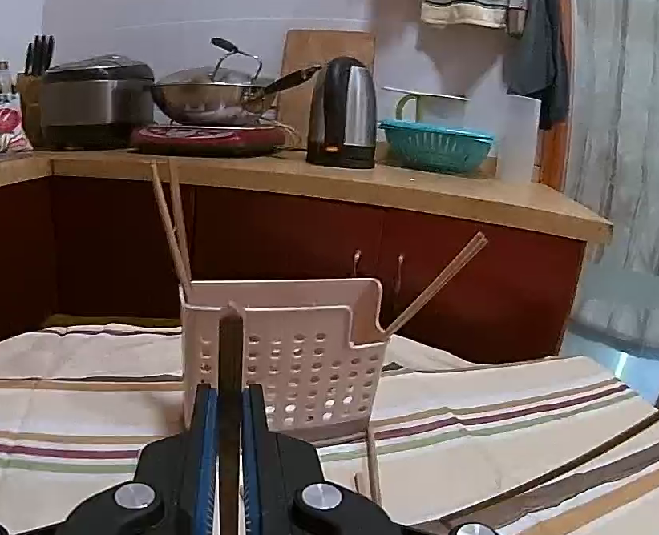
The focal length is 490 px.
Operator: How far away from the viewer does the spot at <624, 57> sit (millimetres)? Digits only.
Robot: 1405
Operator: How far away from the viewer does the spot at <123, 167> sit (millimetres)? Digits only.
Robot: 919
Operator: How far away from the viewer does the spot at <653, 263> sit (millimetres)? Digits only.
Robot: 1569
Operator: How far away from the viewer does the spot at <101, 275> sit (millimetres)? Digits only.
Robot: 1014
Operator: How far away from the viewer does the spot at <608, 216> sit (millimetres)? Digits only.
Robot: 1564
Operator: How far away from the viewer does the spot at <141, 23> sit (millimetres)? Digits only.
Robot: 1396
